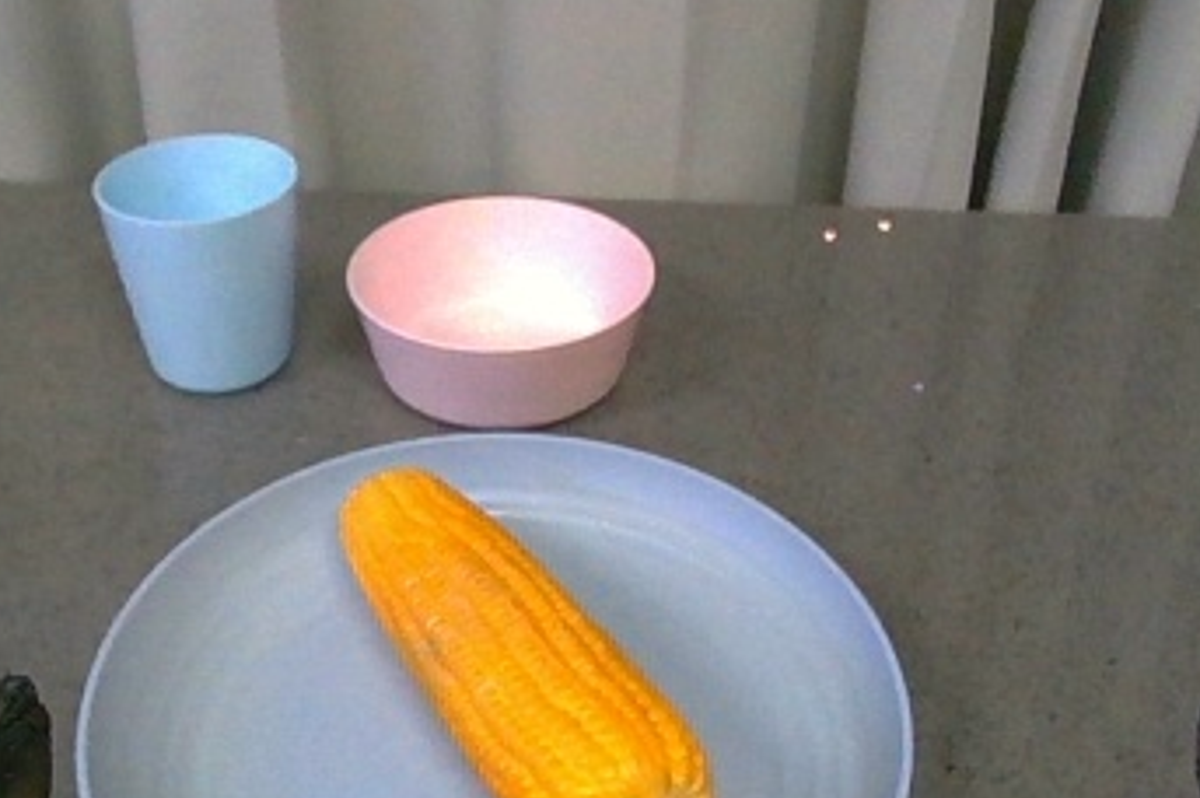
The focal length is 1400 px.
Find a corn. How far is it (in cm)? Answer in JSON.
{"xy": [579, 747], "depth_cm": 34.0}
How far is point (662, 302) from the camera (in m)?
0.622
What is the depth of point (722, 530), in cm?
45.0
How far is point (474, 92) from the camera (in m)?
0.705
